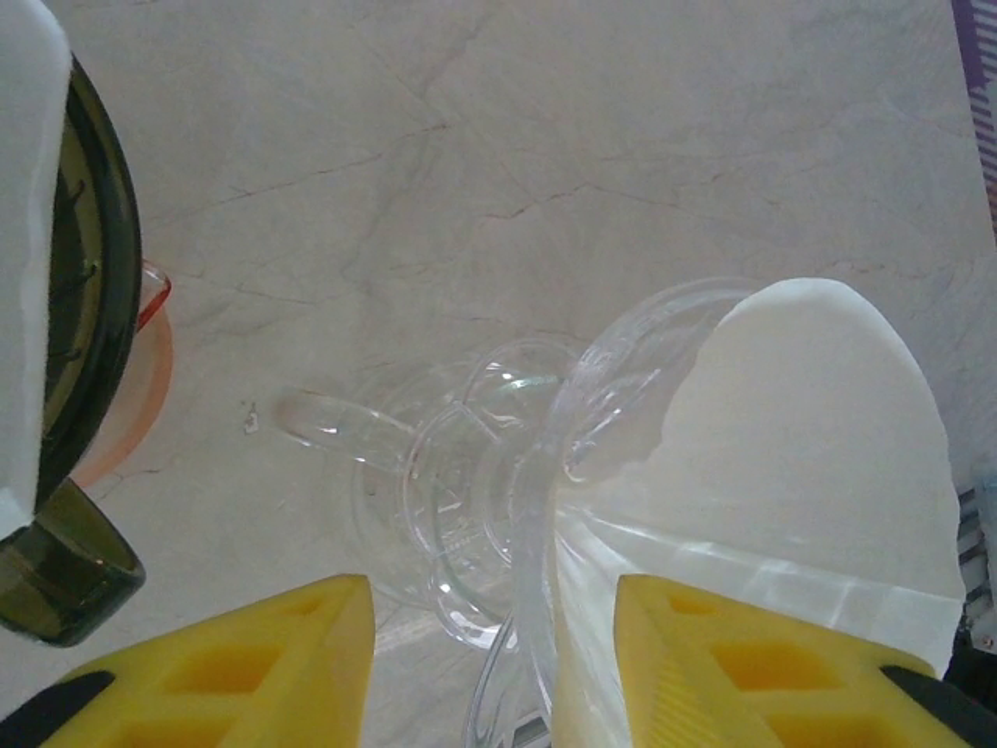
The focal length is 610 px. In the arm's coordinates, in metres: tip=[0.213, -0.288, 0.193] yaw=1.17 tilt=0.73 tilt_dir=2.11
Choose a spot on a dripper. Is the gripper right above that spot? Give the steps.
Dripper: at (469, 499)
Going straight down, the gripper lands at: (288, 509)
Gap right in the image ≈ 0.080 m
Gap up in the image ≈ 0.001 m
Image right, in the arm's axes = (cos(yaw), sin(yaw)) = (cos(1.17), sin(1.17)) = (0.390, 0.921)
Image up, in the arm's axes = (-sin(yaw), cos(yaw)) = (-0.921, 0.390)
Move = gap right · image right + gap up · image up = 0.080 · (0.390, 0.921) + 0.001 · (-0.921, 0.390) = (0.030, 0.074) m
Target = tip + move = (0.213, -0.288) + (0.030, 0.074) = (0.243, -0.214) m
Length of the move = √(0.030² + 0.074²) = 0.080 m
Lined up (within 0.02 m)? 0.080 ≥ 0.02, so no
